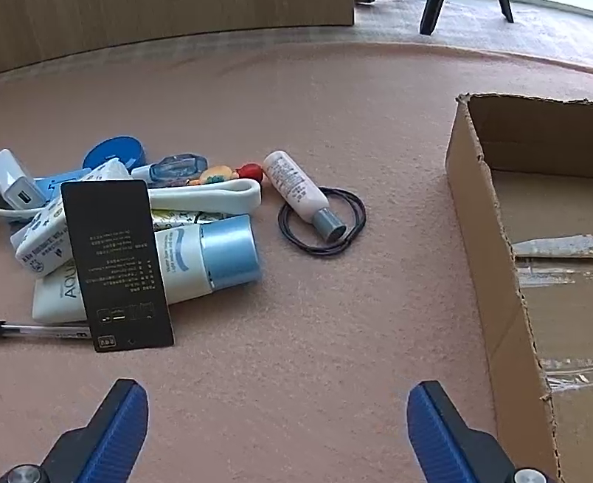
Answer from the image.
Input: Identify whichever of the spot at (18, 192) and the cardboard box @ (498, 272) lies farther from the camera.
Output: the spot at (18, 192)
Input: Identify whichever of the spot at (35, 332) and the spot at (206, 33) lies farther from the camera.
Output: the spot at (206, 33)
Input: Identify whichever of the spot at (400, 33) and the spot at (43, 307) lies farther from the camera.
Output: the spot at (400, 33)
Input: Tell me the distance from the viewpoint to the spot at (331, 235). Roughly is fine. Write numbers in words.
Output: twenty-seven centimetres
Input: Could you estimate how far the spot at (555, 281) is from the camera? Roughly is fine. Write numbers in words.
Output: twenty-five centimetres
